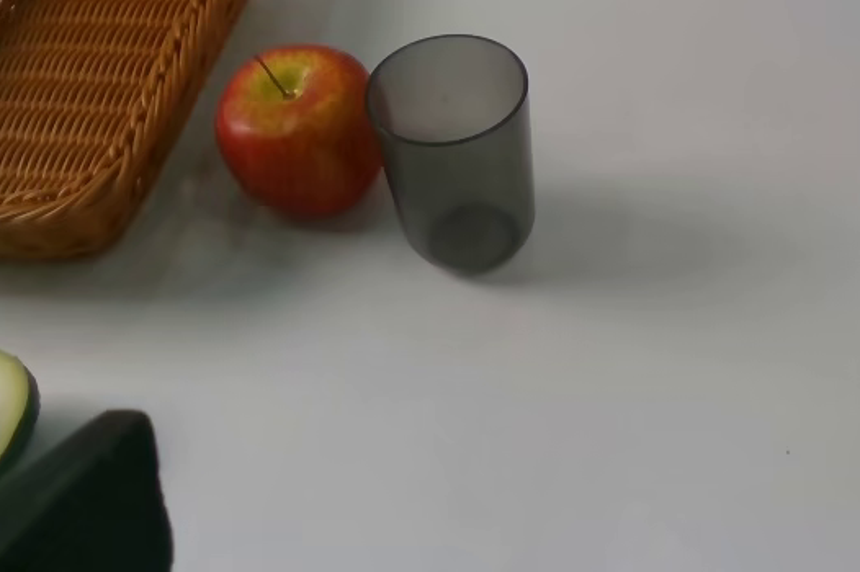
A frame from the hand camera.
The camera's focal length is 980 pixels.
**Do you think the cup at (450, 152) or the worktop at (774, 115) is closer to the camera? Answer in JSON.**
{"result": "cup"}

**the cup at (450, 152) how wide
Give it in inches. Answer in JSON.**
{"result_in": 2.4}

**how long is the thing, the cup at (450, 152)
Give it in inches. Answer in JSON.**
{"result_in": 4.3}

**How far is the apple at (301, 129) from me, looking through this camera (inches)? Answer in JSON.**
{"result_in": 17.4}

